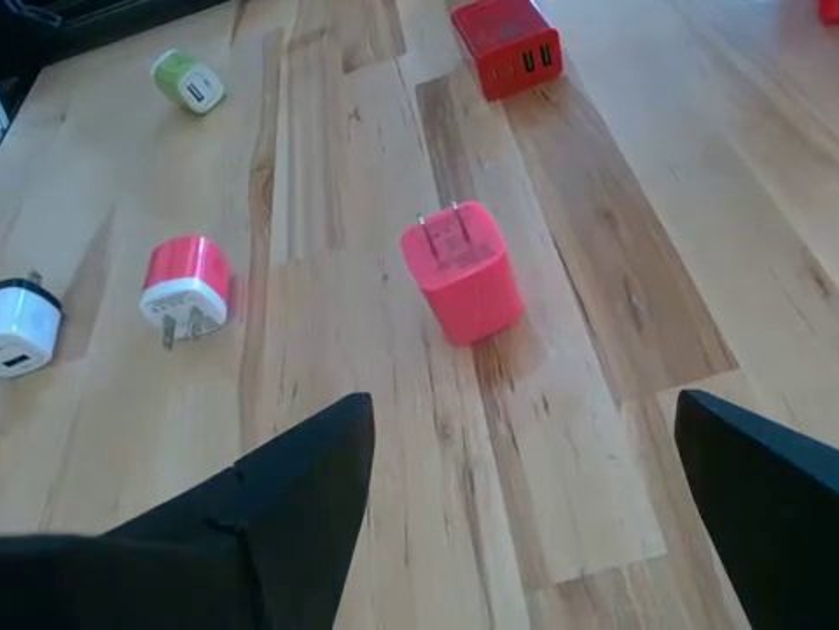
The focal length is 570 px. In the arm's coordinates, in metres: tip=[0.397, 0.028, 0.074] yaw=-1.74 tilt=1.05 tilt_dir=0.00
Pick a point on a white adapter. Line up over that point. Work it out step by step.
White adapter: pixel (9, 328)
Spot straight below the gripper: (592, 537)
Offset right in the image ≈ -0.243 m
Offset up in the image ≈ 0.097 m
Image right, in the arm's axes = (cos(yaw), sin(yaw)) = (cos(-1.74), sin(-1.74)) = (-0.168, -0.986)
Image up, in the arm's axes = (-sin(yaw), cos(yaw)) = (0.986, -0.168)
Move = offset right · image right + offset up · image up = -0.243 · (-0.168, -0.986) + 0.097 · (0.986, -0.168) = (0.136, 0.223) m
New position = tip + move = (0.397, 0.028) + (0.136, 0.223) = (0.533, 0.251) m
Length of the move = √(0.136² + 0.223²) = 0.261 m
Lined up before moving (within 0.02 m)? 0.261 ≥ 0.02, so no
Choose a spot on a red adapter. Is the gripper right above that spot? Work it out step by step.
Red adapter: pixel (507, 42)
Spot straight below the gripper: (592, 537)
Offset right in the image ≈ -0.011 m
Offset up in the image ≈ 0.236 m
Image right, in the arm's axes = (cos(yaw), sin(yaw)) = (cos(-1.74), sin(-1.74)) = (-0.168, -0.986)
Image up, in the arm's axes = (-sin(yaw), cos(yaw)) = (0.986, -0.168)
Move = offset right · image right + offset up · image up = -0.011 · (-0.168, -0.986) + 0.236 · (0.986, -0.168) = (0.235, -0.029) m
New position = tip + move = (0.397, 0.028) + (0.235, -0.029) = (0.632, -0.001) m
Length of the move = √(0.235² + (-0.029)²) = 0.237 m
Lined up (within 0.02 m)? 0.237 ≥ 0.02, so no
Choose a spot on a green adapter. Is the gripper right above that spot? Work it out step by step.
Green adapter: pixel (189, 79)
Spot straight below the gripper: (592, 537)
Offset right in the image ≈ -0.215 m
Offset up in the image ≈ 0.286 m
Image right, in the arm's axes = (cos(yaw), sin(yaw)) = (cos(-1.74), sin(-1.74)) = (-0.168, -0.986)
Image up, in the arm's axes = (-sin(yaw), cos(yaw)) = (0.986, -0.168)
Move = offset right · image right + offset up · image up = -0.215 · (-0.168, -0.986) + 0.286 · (0.986, -0.168) = (0.318, 0.164) m
New position = tip + move = (0.397, 0.028) + (0.318, 0.164) = (0.715, 0.192) m
Length of the move = √(0.318² + 0.164²) = 0.358 m
Lined up (within 0.02 m)? 0.358 ≥ 0.02, so no
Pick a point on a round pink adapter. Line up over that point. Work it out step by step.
Round pink adapter: pixel (186, 286)
Spot straight below the gripper: (592, 537)
Offset right in the image ≈ -0.152 m
Offset up in the image ≈ 0.103 m
Image right, in the arm's axes = (cos(yaw), sin(yaw)) = (cos(-1.74), sin(-1.74)) = (-0.168, -0.986)
Image up, in the arm's axes = (-sin(yaw), cos(yaw)) = (0.986, -0.168)
Move = offset right · image right + offset up · image up = -0.152 · (-0.168, -0.986) + 0.103 · (0.986, -0.168) = (0.127, 0.133) m
New position = tip + move = (0.397, 0.028) + (0.127, 0.133) = (0.524, 0.161) m
Length of the move = √(0.127² + 0.133²) = 0.184 m
Lined up before moving (within 0.02 m)? 0.184 ≥ 0.02, so no
